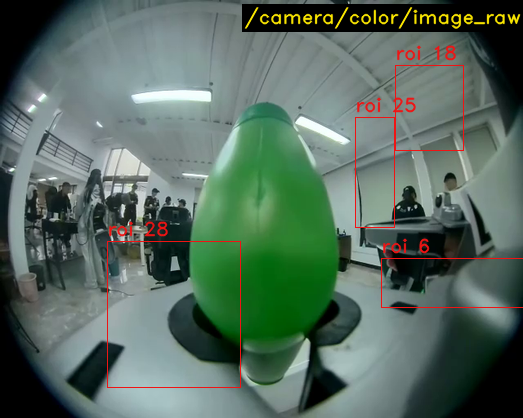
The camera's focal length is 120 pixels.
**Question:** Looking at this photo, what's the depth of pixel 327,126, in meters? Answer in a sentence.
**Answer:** The z-distance from the camera to pixel 327,126 is 1.64m.

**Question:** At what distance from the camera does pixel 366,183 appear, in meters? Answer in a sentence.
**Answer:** From where the picture was taken, pixel 366,183 is about 2.70m away.

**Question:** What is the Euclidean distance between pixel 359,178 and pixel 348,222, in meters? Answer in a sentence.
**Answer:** The Euclidean distance from pixel 359,178 to pixel 348,222 measures 1.29m.

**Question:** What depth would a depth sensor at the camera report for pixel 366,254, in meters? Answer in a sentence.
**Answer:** The range from the camera to pixel 366,254 is 2.57m.

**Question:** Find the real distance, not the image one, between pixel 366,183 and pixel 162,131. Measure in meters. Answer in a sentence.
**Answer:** Pixel 162,131 lies at a distance from pixel 366,183 of about 5.12m.

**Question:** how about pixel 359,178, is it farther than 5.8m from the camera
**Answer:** Nope

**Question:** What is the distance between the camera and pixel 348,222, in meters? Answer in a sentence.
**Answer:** From the viewpoint of this photo, pixel 348,222 is 3.16m away.

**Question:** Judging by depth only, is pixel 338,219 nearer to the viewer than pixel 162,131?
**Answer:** Nope

